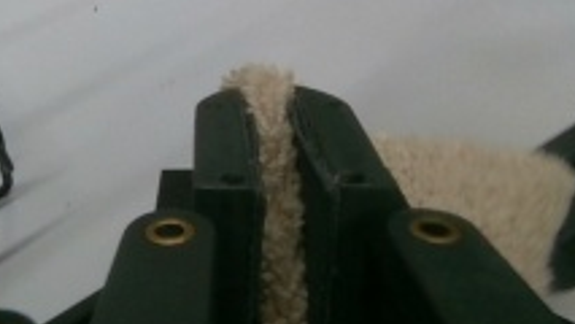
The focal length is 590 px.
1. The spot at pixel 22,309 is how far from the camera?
21.1 centimetres
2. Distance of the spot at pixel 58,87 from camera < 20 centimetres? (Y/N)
N
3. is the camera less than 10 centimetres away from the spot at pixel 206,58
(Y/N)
N
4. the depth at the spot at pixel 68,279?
22.1 centimetres
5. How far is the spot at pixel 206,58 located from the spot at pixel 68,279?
14.0 centimetres
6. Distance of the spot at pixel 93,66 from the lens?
29.0 centimetres
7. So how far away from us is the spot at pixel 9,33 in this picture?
29.2 centimetres
